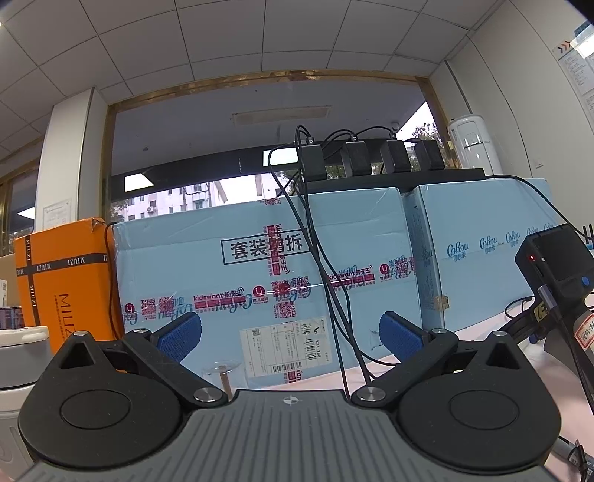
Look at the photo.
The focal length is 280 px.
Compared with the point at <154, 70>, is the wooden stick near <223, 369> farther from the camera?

no

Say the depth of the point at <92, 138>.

approx. 70.3in

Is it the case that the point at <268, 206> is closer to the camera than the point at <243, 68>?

yes

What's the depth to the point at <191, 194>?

approx. 144.5in

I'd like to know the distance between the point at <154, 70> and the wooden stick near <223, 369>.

approx. 98.5in

